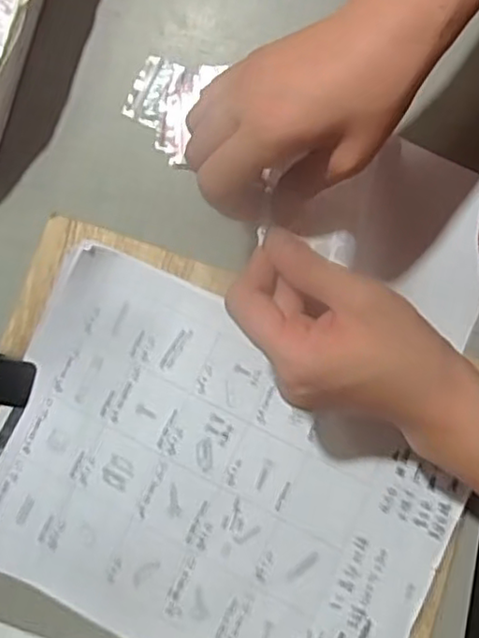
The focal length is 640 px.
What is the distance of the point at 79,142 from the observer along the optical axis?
453 mm

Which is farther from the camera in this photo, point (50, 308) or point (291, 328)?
point (50, 308)

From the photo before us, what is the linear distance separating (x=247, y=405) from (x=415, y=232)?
0.526 feet

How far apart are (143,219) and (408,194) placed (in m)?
0.18

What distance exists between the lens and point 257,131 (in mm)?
287

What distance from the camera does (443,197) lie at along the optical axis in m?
0.43

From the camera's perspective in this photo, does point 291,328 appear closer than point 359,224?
Yes

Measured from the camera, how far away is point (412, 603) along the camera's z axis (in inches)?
17.62

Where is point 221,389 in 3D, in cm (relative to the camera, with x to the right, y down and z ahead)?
(-1.1, 4.1, 44.8)

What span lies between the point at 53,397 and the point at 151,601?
13.8cm

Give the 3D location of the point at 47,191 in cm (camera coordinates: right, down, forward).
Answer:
(-13.7, -9.4, 46.0)

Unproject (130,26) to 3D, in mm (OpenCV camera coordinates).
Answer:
(-81, -214, 441)

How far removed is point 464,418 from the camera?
33.6 centimetres

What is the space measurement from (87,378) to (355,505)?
0.19 m

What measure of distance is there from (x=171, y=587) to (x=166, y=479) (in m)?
0.06

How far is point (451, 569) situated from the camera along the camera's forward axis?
0.46 metres

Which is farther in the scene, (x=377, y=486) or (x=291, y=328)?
(x=377, y=486)

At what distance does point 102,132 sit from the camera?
1.474ft

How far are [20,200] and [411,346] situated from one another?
0.967 ft

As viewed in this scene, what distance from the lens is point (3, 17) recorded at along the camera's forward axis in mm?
433

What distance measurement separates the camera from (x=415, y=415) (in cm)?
34.1
